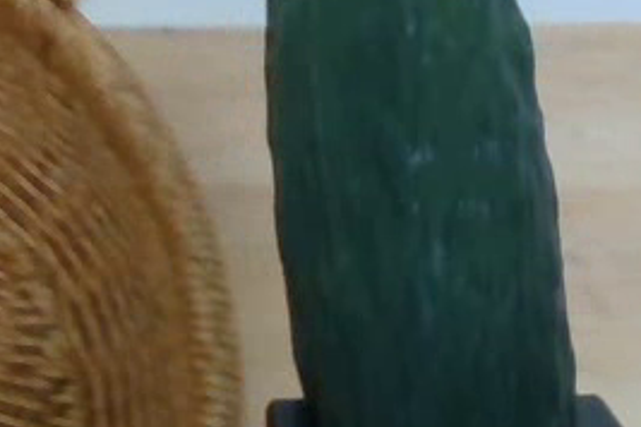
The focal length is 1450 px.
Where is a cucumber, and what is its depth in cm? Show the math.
Position in the image: (416, 195)
Opposite edges: (285, 266), (557, 236)
Size in pixels = sqrt((557 - 285)**2 + (266 - 236)**2) = 274 px
Actual size ~ 3.2 cm
Depth = focal length * actual size / size in pixels = 1450 * 3.2 / 274 = 16.9 cm
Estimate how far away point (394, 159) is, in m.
0.161
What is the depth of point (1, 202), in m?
0.363
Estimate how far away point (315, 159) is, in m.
0.168
